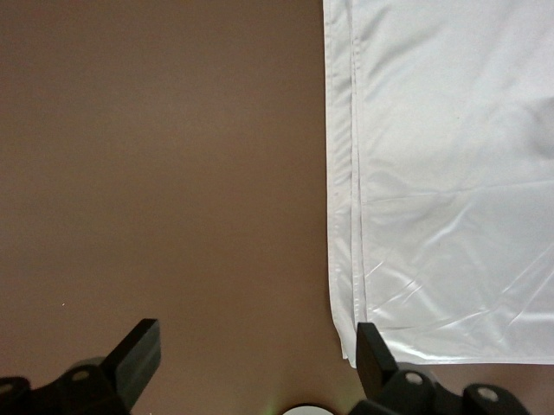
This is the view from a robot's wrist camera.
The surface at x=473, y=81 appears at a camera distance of 524 mm.
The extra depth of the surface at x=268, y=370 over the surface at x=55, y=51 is 118 mm.
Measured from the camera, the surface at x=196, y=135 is 566 mm away.
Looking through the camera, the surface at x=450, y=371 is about 643 mm away.
